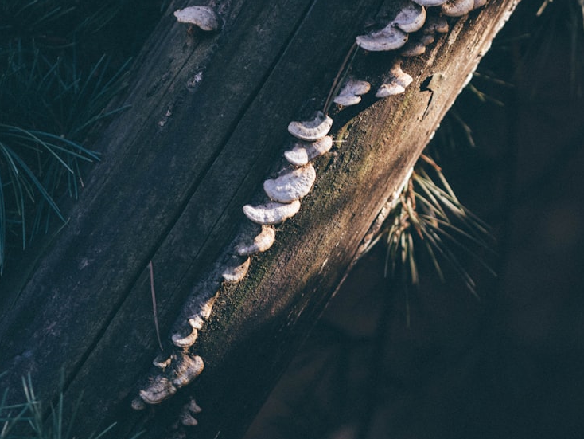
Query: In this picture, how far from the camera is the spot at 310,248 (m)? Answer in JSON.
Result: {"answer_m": 0.452}
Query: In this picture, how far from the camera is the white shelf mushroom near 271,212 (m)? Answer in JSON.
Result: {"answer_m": 0.422}
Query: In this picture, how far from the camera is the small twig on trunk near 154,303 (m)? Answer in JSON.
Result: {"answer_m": 0.439}
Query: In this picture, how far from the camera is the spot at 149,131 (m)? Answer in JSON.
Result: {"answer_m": 0.446}
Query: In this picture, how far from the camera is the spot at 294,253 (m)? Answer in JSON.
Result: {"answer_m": 0.448}
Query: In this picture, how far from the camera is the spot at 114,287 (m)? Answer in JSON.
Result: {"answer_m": 0.441}
